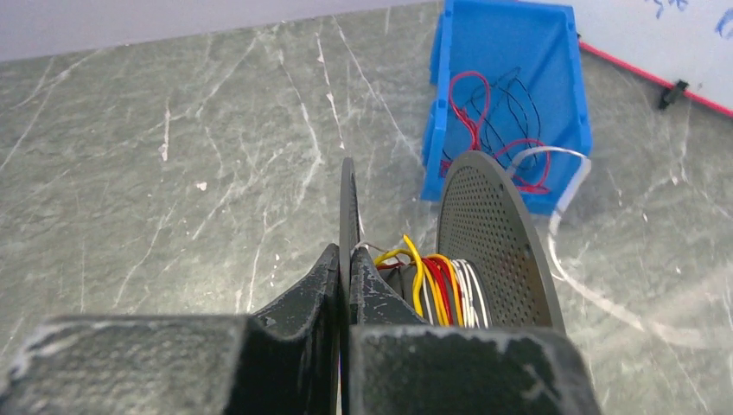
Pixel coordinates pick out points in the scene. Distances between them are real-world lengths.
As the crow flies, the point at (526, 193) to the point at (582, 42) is 304 millimeters.
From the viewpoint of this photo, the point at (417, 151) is 482 millimeters away.
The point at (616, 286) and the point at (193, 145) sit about 535 millimeters from each other.
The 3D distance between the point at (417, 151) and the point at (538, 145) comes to 147 millimeters.
